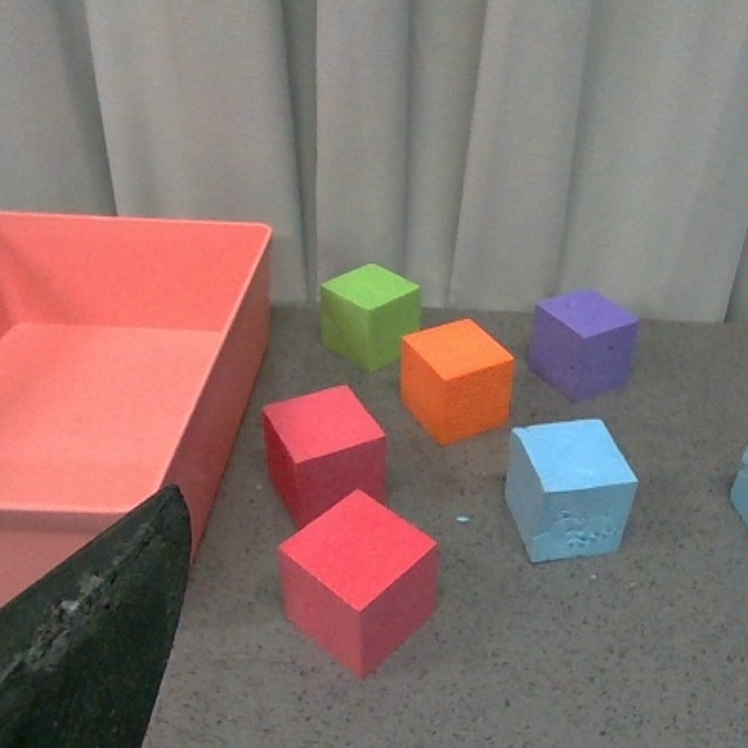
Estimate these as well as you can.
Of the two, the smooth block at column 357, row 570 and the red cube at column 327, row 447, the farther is the red cube.
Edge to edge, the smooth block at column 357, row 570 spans 81 mm.
